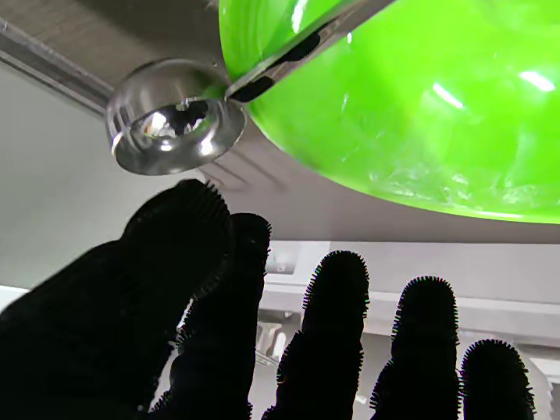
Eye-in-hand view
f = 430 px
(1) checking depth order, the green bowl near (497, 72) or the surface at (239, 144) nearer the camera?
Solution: The green bowl near (497, 72).
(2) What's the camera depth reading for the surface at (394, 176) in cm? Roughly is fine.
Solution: 15 cm.
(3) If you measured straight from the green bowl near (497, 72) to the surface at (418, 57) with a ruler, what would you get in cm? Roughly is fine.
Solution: 3 cm.
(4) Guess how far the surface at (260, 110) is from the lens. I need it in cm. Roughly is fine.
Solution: 11 cm.
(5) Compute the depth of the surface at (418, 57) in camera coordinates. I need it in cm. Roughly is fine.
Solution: 14 cm.
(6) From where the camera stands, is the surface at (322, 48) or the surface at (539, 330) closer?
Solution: The surface at (322, 48).
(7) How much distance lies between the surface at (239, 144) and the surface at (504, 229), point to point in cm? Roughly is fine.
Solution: 25 cm.
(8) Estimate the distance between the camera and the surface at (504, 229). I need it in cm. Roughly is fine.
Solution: 37 cm.
